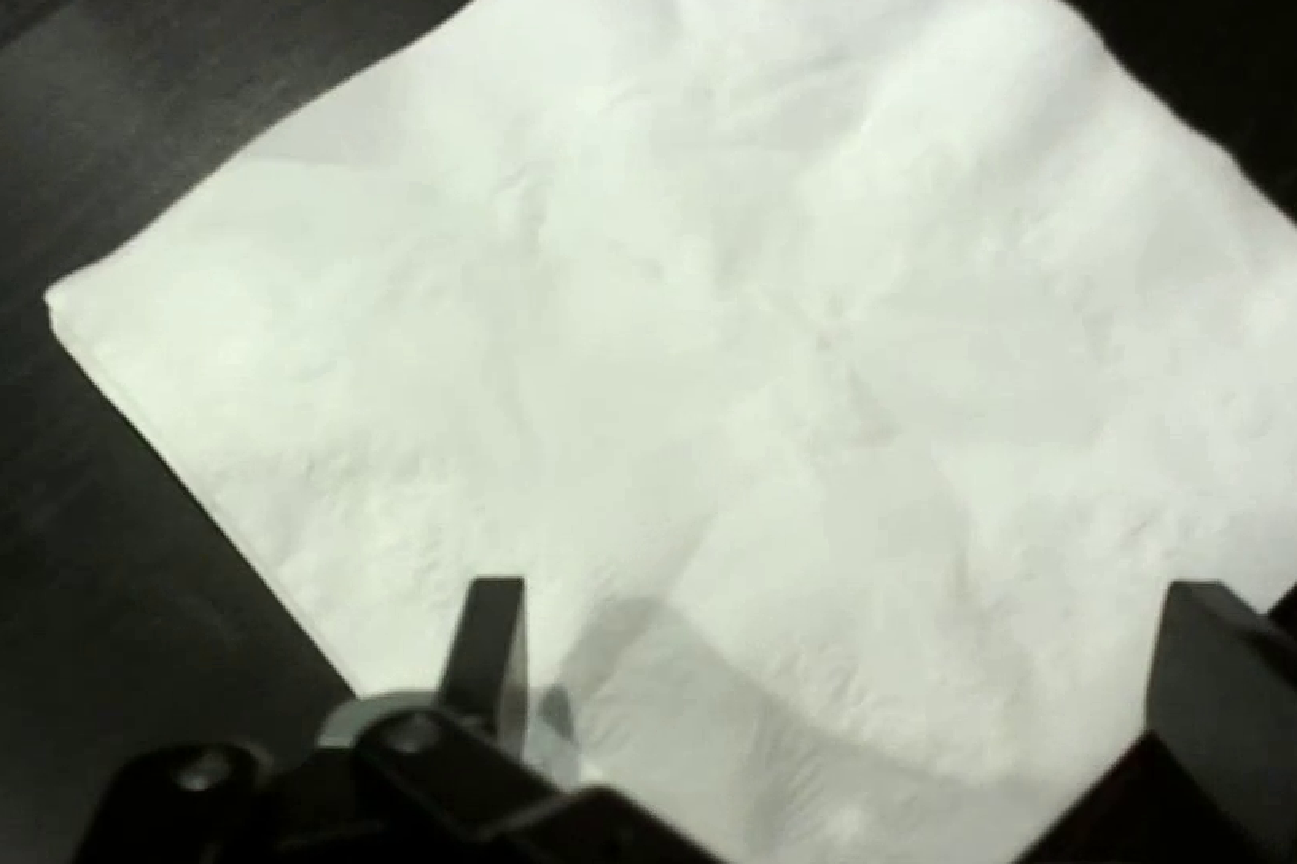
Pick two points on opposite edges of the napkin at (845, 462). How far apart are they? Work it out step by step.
Real size ≈ 16.8 cm
Opposite edges: (426, 37), (1124, 745)
Size in pixels = sqrt((1124 - 426)^2 + (745 - 37)^2) = 994 px
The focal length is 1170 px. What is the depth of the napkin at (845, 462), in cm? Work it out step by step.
Depth = focal length * real size / size in pixels = 1170 * 16.8 / 994 = 19.8 cm
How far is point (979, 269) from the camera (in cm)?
19.6
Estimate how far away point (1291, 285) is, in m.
0.193
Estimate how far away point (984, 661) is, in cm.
17.4
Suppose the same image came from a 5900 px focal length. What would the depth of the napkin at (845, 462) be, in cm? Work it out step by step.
Depth = focal length * real size / size in pixels = 5900 * 16.8 / 994 = 99.7 cm
